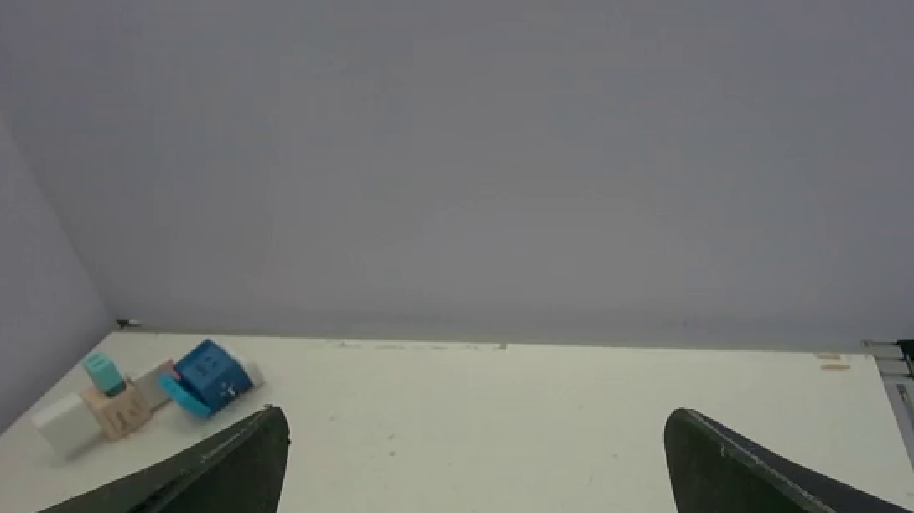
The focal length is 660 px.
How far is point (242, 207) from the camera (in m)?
0.896
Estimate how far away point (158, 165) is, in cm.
88.7
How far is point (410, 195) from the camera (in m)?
0.824
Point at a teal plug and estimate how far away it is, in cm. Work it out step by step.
Pixel: (104, 376)
Endpoints: (91, 354), (117, 393)
Size in the image = √((117 − 91)² + (393 − 354)²) = 47 px
Actual size ≈ 5.7 cm
Distance = focal length × actual size / size in the image = 660 × 5.7 / 47 = 80.0 cm
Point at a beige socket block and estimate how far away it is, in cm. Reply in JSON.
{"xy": [119, 414], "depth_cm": 82.7}
